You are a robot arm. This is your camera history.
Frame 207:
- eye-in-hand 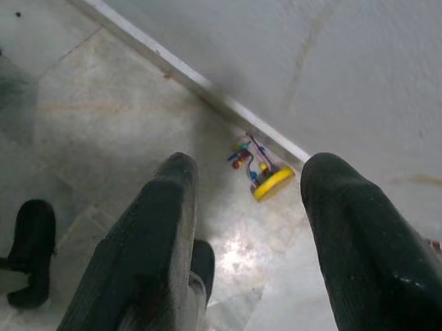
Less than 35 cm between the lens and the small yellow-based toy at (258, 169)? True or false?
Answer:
false
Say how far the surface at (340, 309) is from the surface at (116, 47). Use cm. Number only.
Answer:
70.6
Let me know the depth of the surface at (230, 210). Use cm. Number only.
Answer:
64.9
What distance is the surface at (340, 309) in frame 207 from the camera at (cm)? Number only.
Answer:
7.5
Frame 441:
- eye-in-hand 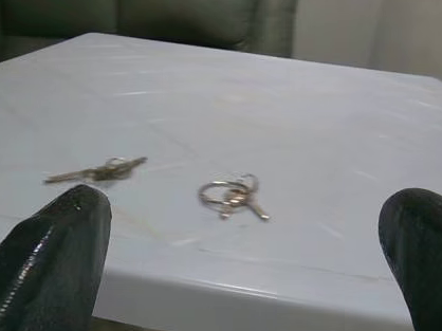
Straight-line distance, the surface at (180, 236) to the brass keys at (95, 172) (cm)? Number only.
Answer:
10.9
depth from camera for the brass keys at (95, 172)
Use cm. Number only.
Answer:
35.9
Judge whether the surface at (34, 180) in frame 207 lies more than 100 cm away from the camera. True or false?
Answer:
false
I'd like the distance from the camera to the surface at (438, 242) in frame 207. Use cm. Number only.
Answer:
46.6
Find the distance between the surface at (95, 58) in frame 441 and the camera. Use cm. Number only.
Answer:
82.6
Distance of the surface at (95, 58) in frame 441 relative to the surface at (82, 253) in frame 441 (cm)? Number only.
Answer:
80.6
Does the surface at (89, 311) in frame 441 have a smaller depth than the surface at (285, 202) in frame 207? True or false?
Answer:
true
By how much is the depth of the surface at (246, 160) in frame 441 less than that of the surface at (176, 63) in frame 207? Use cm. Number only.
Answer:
16.7
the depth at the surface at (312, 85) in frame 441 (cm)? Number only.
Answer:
80.9
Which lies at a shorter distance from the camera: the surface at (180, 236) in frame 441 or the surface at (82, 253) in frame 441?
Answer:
surface at (82, 253) in frame 441
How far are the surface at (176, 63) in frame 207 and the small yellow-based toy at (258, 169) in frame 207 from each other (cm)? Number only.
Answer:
24.8
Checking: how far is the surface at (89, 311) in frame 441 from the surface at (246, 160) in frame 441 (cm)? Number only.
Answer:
33.7
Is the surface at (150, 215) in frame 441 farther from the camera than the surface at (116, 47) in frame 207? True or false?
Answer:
false
